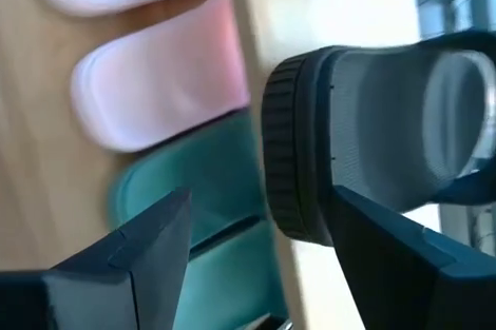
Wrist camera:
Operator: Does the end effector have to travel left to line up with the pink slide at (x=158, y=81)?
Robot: yes
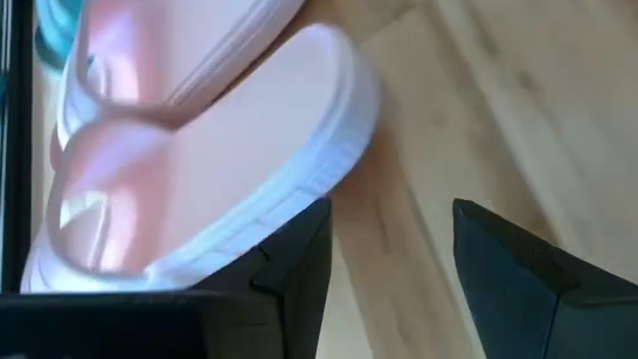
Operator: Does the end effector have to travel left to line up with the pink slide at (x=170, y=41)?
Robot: yes
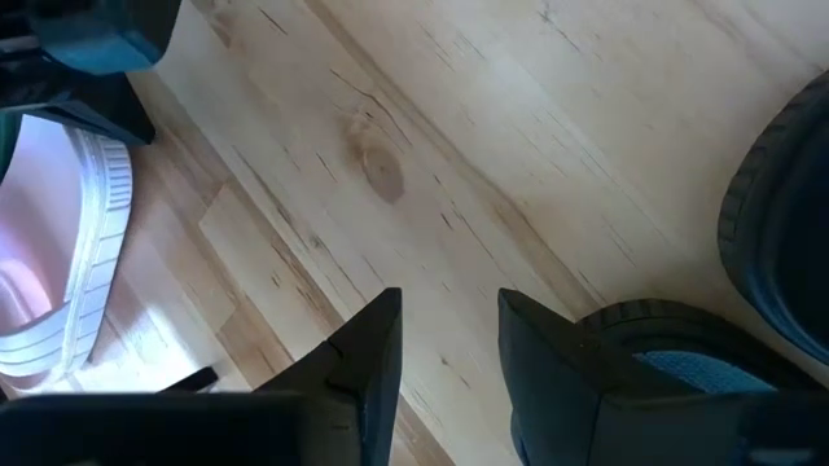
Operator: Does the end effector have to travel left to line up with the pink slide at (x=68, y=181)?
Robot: yes
